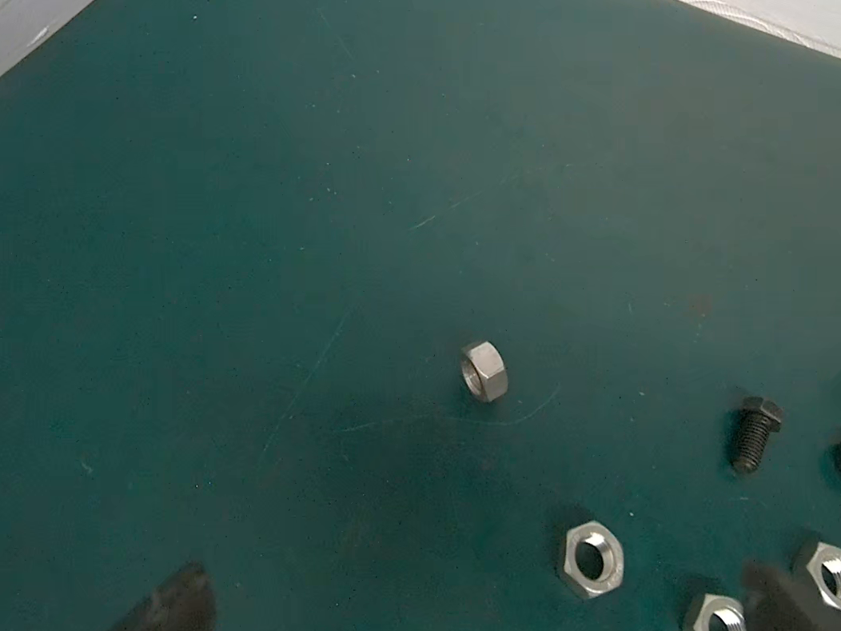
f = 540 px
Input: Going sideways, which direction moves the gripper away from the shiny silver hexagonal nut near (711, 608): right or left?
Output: left
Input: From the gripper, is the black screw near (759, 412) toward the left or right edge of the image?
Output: right
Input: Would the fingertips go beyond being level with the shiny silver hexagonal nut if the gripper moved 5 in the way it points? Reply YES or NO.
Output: YES
